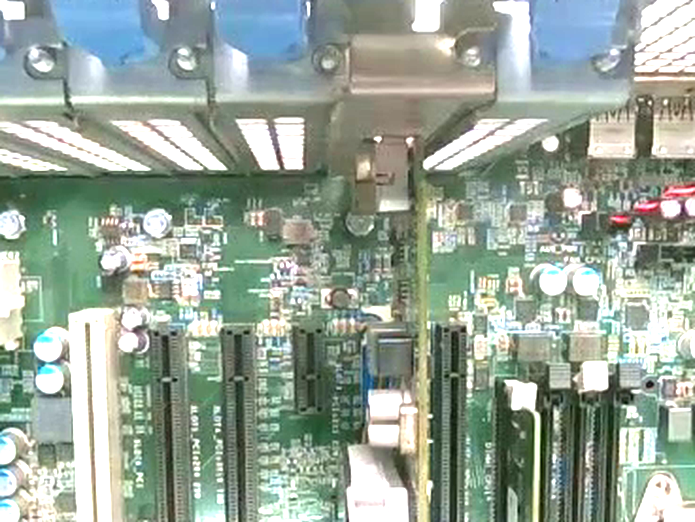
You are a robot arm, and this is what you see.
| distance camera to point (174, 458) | 21 centimetres. |
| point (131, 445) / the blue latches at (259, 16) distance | 15 centimetres. |
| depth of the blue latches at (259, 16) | 10 centimetres. |
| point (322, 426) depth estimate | 22 centimetres. |
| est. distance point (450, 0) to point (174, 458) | 16 centimetres. |
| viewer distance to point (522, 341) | 22 centimetres. |
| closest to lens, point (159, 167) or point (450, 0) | Point (450, 0). |
